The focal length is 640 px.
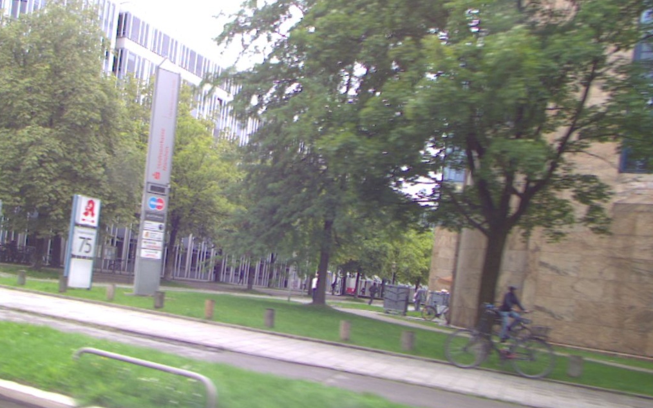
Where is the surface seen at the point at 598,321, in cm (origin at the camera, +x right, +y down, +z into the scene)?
(921, 396, 2342)

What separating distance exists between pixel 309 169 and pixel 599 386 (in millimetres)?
12652

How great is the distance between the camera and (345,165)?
1374 centimetres

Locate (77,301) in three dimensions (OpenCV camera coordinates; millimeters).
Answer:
(-6245, 2300, 15113)

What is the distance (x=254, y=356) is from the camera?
10.4 meters

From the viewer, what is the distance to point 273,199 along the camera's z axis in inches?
914

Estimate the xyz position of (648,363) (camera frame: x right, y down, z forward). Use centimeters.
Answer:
(908, 449, 1960)

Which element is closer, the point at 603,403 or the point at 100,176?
the point at 603,403

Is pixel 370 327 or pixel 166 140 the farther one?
pixel 166 140

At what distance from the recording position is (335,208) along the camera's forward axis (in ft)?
71.3

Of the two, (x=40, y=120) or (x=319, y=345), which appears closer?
(x=319, y=345)

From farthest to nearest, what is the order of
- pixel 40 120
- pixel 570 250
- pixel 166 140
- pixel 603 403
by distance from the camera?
pixel 40 120, pixel 570 250, pixel 166 140, pixel 603 403

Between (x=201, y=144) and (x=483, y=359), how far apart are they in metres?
27.2

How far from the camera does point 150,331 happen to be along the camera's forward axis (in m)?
11.4

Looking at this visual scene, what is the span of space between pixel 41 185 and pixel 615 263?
21.9 m

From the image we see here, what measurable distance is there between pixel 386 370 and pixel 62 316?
21.1ft

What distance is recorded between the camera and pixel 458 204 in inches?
589

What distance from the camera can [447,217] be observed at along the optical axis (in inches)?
660

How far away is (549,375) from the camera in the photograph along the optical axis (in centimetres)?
1188

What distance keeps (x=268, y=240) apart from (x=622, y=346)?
1255 cm

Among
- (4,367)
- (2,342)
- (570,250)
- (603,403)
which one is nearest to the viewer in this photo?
(4,367)

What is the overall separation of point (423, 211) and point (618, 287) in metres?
10.5

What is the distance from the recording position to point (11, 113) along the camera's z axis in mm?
27189
